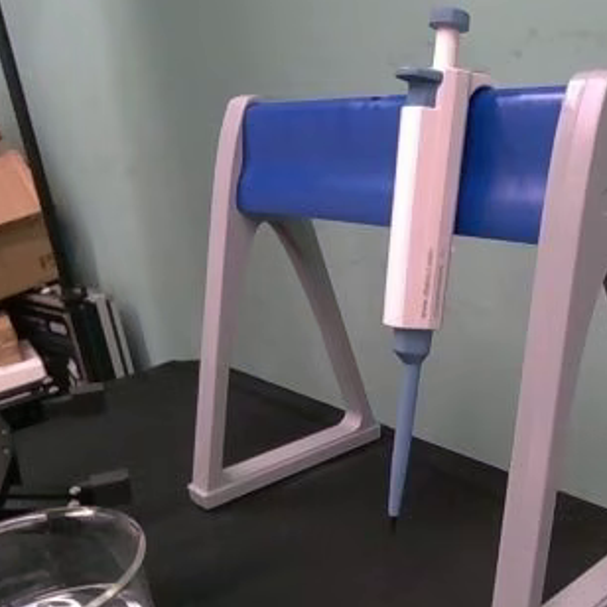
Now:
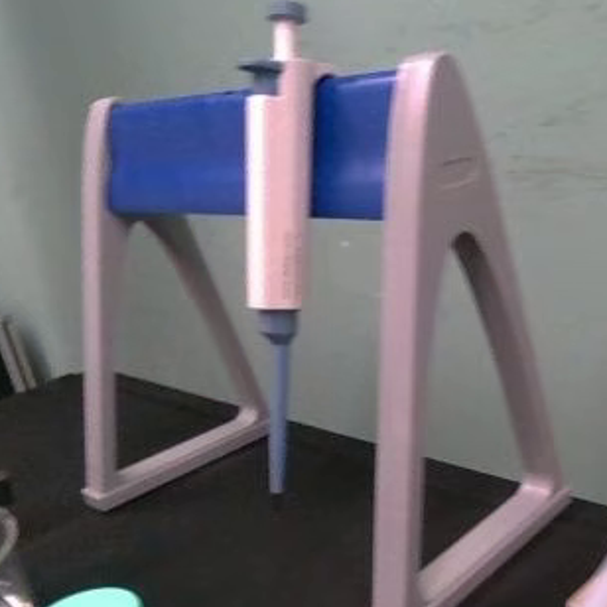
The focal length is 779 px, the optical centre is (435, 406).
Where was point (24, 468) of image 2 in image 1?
[130, 455]
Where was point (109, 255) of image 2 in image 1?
[234, 253]
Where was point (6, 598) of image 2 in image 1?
[129, 605]
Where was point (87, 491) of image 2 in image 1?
[193, 487]
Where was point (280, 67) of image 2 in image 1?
[439, 77]
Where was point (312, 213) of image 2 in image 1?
[455, 230]
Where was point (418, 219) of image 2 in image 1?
[577, 247]
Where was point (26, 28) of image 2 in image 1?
[154, 17]
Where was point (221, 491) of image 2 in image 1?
[324, 499]
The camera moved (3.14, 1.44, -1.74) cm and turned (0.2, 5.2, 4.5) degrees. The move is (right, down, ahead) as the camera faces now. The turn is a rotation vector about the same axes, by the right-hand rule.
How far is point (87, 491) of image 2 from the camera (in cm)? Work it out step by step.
Match in image 1: (193, 487)
Lens distortion: small
Without the rotation = (193, 487) rotated by (-0.2, -5.2, -4.5) degrees = (121, 515)
Shift in x = 121 - 87 = 34 px
Pixels from centre = 121 - 435 = -314 px
Depth = (focal length · move right - pixels from centre · move ahead) / shift = (779 · 3.14 - (-314) · (-1.74)) / 34 = (2446.06 - 546.36) / 34 = 1899.7 / 34 = 55.9 cm
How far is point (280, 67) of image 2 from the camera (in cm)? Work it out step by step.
Match in image 1: (439, 77)
Lens distortion: small
Without the rotation = (439, 77) rotated by (-0.2, -5.2, -4.5) degrees = (342, 82)
Shift in x = 342 - 280 = 62 px
Pixels from centre = 342 - 435 = -93 px
Depth = (focal length · move right - pixels from centre · move ahead) / shift = (779 · 3.14 - (-93) · (-1.74)) / 62 = (2446.06 - 161.82) / 62 = 2284.24 / 62 = 36.8 cm
